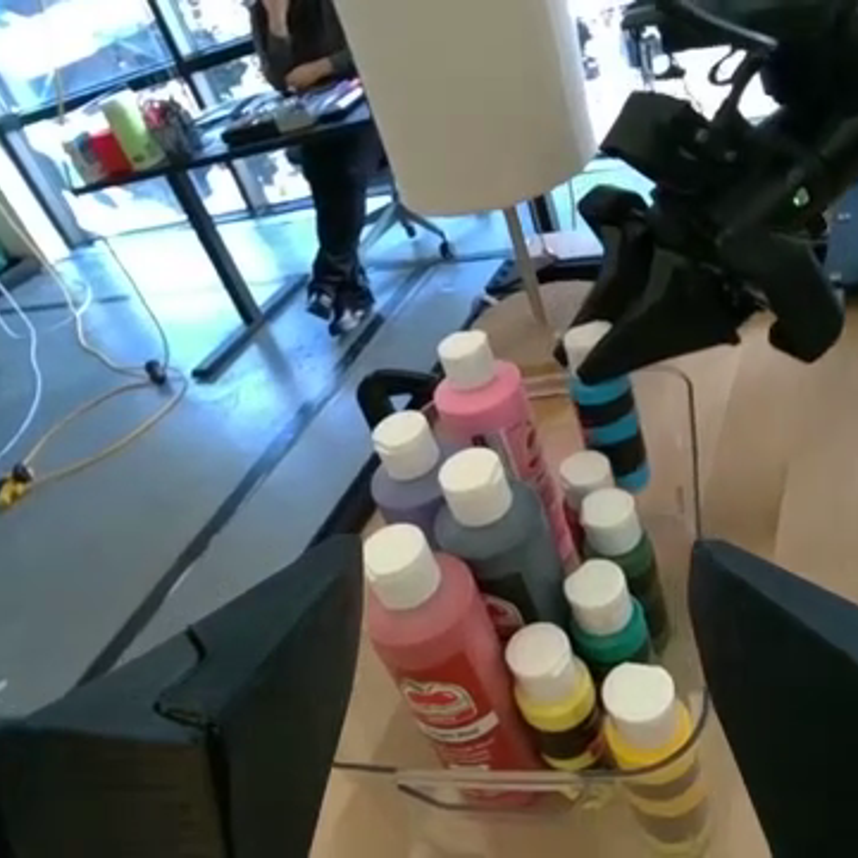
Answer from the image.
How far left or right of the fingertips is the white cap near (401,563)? 3.0 centimeters left.
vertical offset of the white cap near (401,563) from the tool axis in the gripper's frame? 9.1 centimeters down.
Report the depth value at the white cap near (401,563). Around 29.5 centimeters.
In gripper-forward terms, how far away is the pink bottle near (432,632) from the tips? Around 16.2 centimeters.
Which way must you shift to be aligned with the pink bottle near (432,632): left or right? Left.
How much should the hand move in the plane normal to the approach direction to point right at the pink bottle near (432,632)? 1.9 centimeters left; 12.0 centimeters down.
